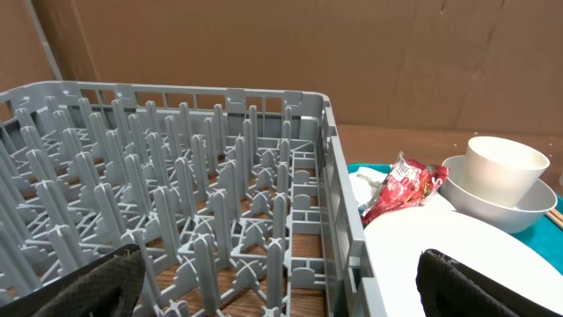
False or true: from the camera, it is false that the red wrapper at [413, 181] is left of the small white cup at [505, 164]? false
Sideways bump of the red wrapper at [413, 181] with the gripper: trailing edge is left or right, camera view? left
